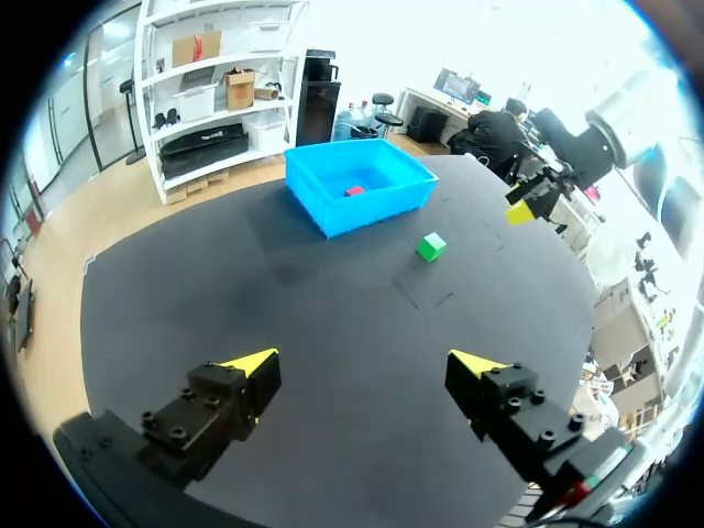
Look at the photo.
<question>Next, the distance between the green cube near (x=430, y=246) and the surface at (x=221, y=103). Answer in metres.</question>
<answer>1.678</answer>
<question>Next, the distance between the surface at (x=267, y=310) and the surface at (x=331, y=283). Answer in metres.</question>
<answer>0.087</answer>
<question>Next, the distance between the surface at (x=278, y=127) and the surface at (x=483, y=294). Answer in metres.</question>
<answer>1.781</answer>
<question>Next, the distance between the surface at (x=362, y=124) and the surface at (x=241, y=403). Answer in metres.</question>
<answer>2.355</answer>
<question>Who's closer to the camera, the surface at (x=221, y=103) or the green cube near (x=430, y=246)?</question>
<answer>green cube near (x=430, y=246)</answer>
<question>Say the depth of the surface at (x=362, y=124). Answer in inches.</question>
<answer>75.9</answer>
